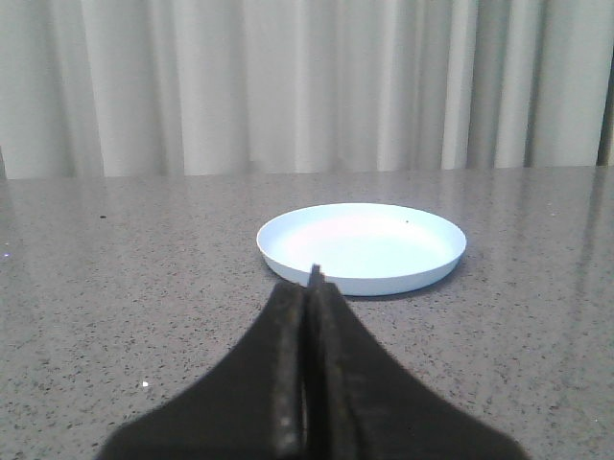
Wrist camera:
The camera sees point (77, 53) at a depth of 0.720 metres.
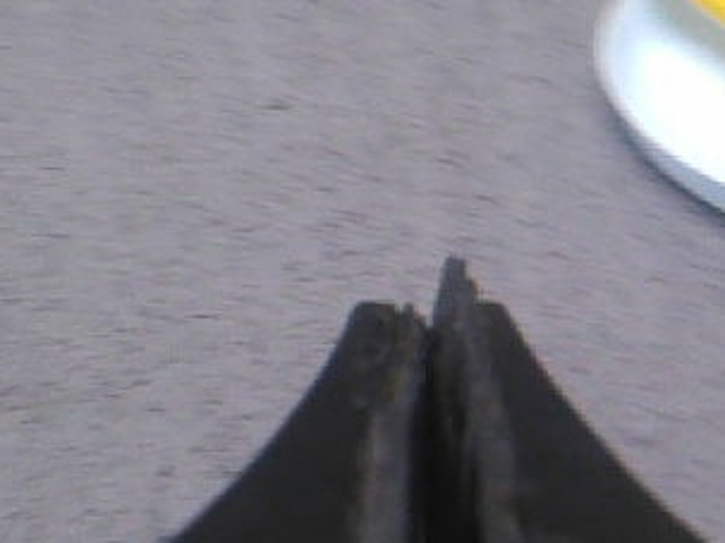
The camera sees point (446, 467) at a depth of 0.105 metres.
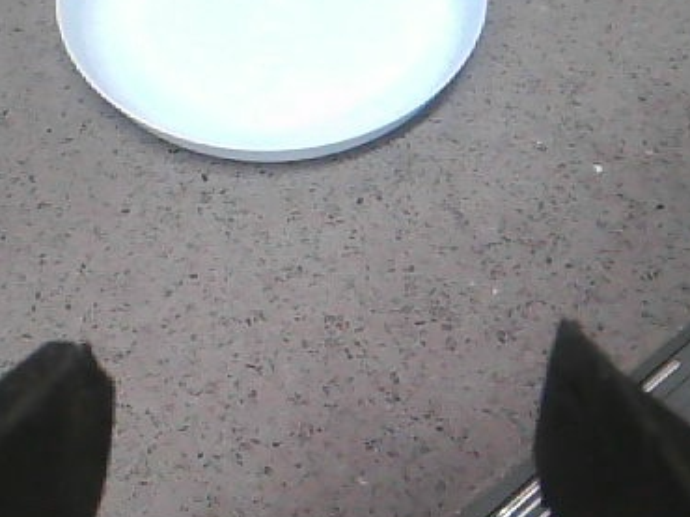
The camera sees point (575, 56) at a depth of 0.393 metres.
